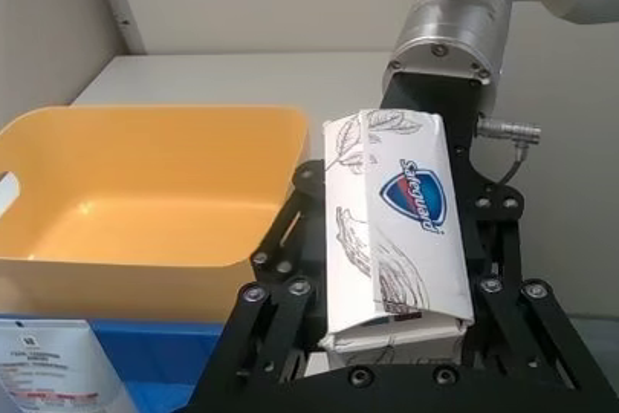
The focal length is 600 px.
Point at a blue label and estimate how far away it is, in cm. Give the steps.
Pixel: (416, 193)
Opposite edges: (392, 177), (445, 211)
Size in pixels = √((445 − 392)² + (211 − 177)²) = 63 px
Real size ≈ 1.6 cm
Distance = focal length × real size / size in pixels = 600 × 1.6 / 63 = 15.2 cm
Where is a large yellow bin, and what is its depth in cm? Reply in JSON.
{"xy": [141, 213], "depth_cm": 56.4}
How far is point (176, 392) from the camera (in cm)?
42.1
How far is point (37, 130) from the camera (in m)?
0.527
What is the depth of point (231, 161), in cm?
54.2
